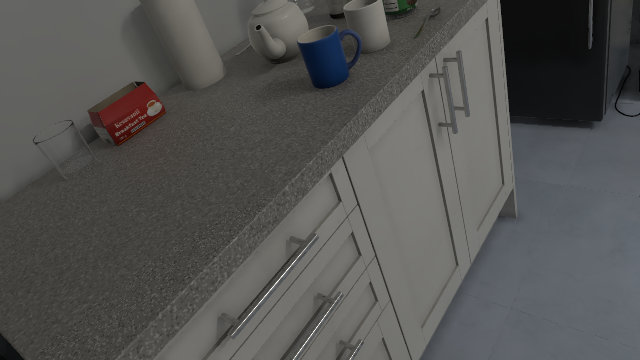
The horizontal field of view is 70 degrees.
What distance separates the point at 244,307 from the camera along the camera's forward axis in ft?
2.268

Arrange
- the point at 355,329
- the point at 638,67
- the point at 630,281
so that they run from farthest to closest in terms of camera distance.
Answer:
the point at 638,67 > the point at 630,281 > the point at 355,329

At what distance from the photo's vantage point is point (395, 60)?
881 mm

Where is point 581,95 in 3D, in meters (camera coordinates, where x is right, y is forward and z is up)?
(1.076, 1.882, 0.348)

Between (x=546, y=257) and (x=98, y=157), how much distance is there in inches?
53.85

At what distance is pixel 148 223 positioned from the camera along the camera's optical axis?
68.6cm

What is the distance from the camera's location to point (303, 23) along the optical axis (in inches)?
40.52

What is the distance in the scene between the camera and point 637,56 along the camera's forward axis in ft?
7.485

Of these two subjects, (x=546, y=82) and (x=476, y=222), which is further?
(x=546, y=82)

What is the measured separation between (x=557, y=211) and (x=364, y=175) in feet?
3.629

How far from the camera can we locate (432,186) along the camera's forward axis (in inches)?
44.25

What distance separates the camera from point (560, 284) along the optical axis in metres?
1.420

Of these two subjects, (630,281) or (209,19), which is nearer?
(209,19)

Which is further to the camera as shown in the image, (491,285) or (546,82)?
(546,82)

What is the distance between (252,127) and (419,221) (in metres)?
0.487

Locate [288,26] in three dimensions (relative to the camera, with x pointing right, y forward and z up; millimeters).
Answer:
(-69, 1003, 336)

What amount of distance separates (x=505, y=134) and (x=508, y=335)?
24.09 inches

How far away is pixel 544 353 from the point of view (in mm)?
1268

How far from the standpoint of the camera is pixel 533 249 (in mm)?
1554

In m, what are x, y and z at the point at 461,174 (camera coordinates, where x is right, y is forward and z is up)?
(0.381, 1.231, 0.015)

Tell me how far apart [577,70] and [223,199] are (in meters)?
1.710

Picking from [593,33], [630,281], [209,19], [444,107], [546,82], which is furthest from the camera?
[546,82]

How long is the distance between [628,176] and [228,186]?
160.8cm
